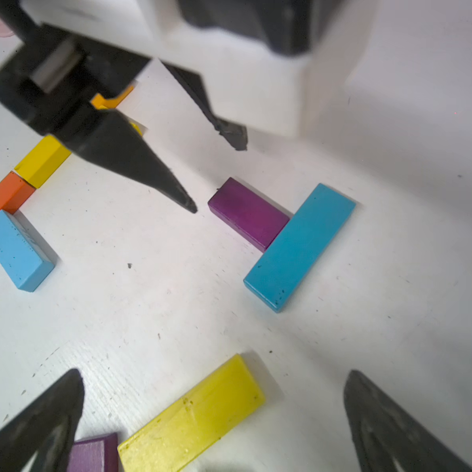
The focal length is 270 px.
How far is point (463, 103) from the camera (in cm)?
21.6
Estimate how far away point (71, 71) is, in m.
0.09
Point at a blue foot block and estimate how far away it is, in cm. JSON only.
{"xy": [280, 269], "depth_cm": 18.0}
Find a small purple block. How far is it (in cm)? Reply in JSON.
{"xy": [246, 212], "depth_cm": 20.4}
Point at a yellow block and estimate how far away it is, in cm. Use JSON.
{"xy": [195, 421], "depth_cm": 15.7}
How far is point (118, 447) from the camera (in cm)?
16.2
